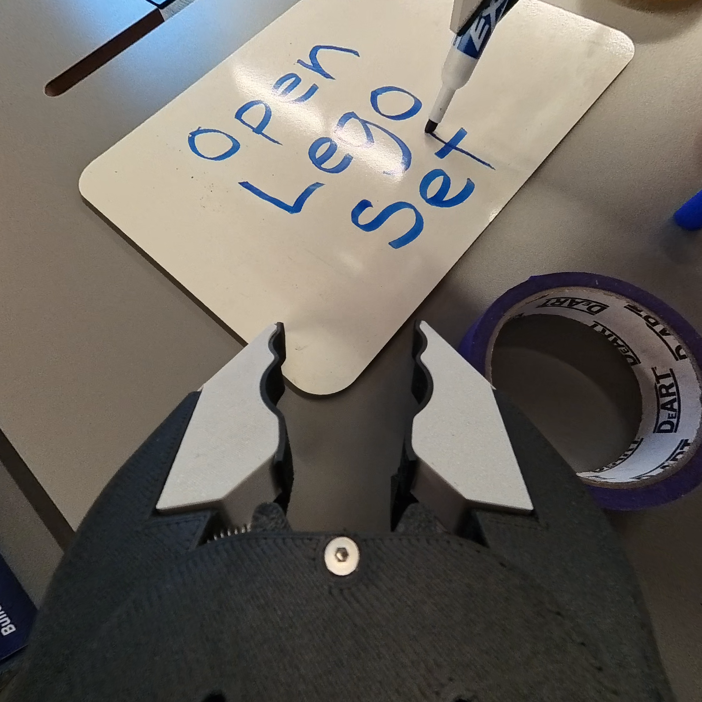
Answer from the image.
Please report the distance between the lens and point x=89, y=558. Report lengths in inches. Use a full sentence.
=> The distance from the camera to point x=89, y=558 is 2.1 in.
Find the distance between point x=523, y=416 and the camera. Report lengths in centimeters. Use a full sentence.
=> The camera is separated from point x=523, y=416 by 8.1 cm.
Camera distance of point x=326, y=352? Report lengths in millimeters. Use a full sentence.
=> Point x=326, y=352 lies at roughly 152 mm from the camera.
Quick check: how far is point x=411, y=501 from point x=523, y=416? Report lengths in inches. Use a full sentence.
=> The segment joining point x=411, y=501 and point x=523, y=416 has a length of 2.8 in.
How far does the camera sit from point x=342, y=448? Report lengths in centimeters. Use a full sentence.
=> From where the picture was taken, point x=342, y=448 is about 14.0 cm away.
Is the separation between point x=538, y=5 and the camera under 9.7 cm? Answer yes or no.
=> No.
